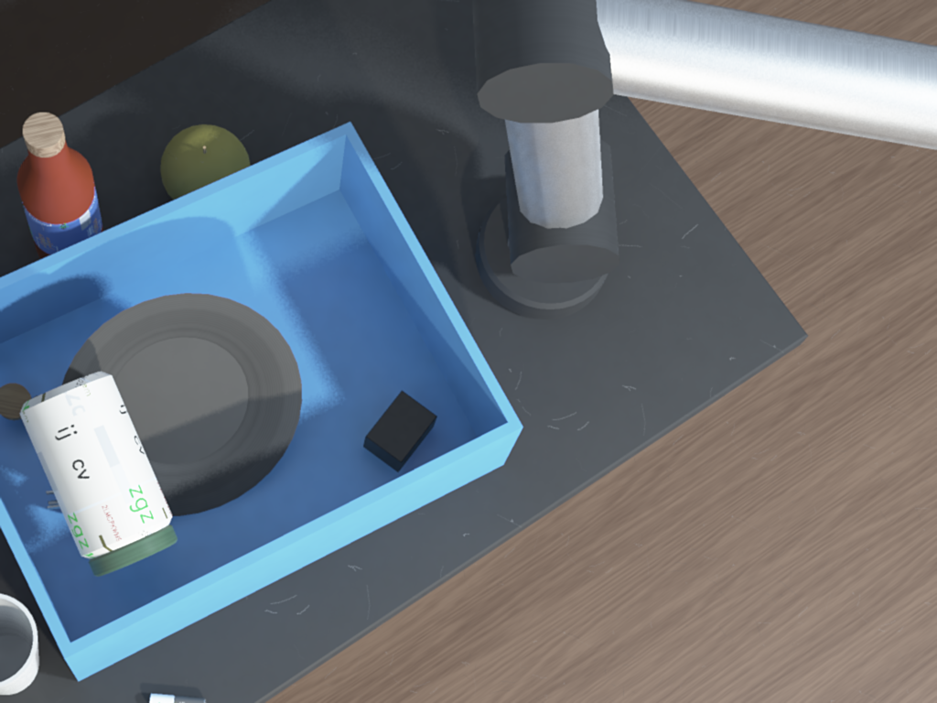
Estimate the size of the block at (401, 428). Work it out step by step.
Actual span: about 5.8 cm
Edges: (379, 457), (420, 404)
Span in pixels = sqrt((420 - 379)^2 + (457 - 404)^2) = 67 px
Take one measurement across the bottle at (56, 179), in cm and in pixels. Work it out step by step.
Actual span: about 5.8 cm
Edges: (19, 191), (90, 170)
Span in pixels = sqrt((90 - 19)^2 + (191 - 170)^2) = 74 px
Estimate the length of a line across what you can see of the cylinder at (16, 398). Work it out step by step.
Actual span: about 3.0 cm
Edges: (16, 383), (16, 419)
Span in pixels = 419 - 383 = 36 px
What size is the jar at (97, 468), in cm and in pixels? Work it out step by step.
Actual span: about 14.4 cm
Edges: (61, 385), (137, 560)
Span in pixels = sqrt((137 - 61)^2 + (560 - 385)^2) = 191 px
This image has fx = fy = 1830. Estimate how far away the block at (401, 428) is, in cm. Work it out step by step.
Depth = focal length * actual span / span in pixels = 1830 * 5.8 / 67 = 158.4 cm
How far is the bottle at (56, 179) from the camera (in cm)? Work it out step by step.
Depth = focal length * actual span / span in pixels = 1830 * 5.8 / 74 = 143.4 cm
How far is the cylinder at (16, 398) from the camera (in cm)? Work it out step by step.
Depth = focal length * actual span / span in pixels = 1830 * 3.0 / 36 = 152.5 cm
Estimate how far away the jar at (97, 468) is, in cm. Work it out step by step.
Depth = focal length * actual span / span in pixels = 1830 * 14.4 / 191 = 138.0 cm
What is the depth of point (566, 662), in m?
2.437
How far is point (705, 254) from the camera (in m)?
1.674
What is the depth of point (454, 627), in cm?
243.4
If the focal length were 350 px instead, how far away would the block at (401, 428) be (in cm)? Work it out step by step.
Depth = focal length * actual span / span in pixels = 350 * 5.8 / 67 = 30.3 cm
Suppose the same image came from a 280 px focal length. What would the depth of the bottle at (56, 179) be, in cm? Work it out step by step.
Depth = focal length * actual span / span in pixels = 280 * 5.8 / 74 = 21.9 cm
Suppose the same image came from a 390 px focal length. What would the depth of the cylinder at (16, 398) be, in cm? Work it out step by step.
Depth = focal length * actual span / span in pixels = 390 * 3.0 / 36 = 32.5 cm
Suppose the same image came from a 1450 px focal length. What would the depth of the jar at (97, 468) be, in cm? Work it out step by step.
Depth = focal length * actual span / span in pixels = 1450 * 14.4 / 191 = 109.3 cm
